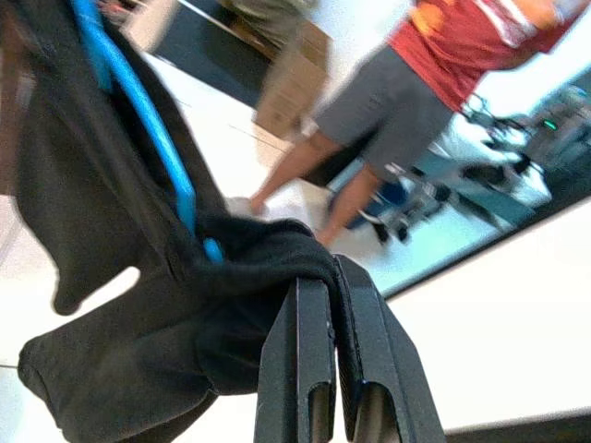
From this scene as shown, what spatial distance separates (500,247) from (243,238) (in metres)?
0.832

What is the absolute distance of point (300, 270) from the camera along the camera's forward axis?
0.092m

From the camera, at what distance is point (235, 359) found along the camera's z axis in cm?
12.1

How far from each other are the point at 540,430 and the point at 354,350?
824 millimetres

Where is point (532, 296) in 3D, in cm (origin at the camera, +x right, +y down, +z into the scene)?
(47.4, 15.9, 73.2)

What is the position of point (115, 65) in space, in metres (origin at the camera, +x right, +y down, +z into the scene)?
(-0.069, -0.059, 0.141)

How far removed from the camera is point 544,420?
0.668 meters

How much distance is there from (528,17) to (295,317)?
1.282 meters

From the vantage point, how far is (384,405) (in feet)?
0.217

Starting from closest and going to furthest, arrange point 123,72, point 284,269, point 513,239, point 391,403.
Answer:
point 391,403 < point 284,269 < point 123,72 < point 513,239

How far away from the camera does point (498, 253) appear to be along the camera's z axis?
810mm

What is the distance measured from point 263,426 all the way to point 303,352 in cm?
1.6

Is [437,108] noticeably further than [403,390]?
Yes

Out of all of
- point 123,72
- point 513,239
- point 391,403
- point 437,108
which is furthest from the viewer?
point 437,108

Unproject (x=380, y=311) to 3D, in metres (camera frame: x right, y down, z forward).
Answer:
(0.019, 0.021, 0.083)

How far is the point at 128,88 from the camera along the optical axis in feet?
0.455

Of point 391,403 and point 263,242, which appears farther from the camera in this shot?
point 263,242

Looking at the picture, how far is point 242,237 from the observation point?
12.3 centimetres

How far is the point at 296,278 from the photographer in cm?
9.1

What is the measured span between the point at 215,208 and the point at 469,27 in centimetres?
117.4

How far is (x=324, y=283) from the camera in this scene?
88 mm

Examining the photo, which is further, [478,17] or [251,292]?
[478,17]
